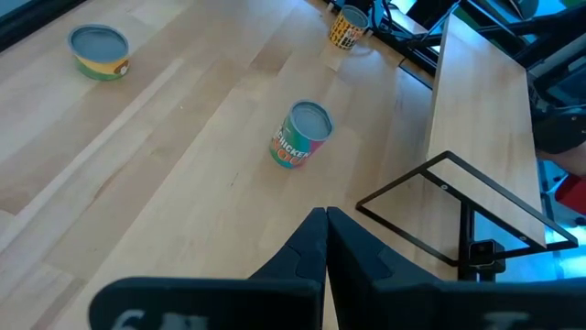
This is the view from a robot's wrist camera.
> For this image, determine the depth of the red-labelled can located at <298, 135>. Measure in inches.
15.0 in.
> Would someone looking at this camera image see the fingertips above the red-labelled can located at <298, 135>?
No.
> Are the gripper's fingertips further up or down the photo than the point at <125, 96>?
Down.
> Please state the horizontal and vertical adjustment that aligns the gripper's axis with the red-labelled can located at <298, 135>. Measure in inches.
0.3 in left; 1.4 in down.
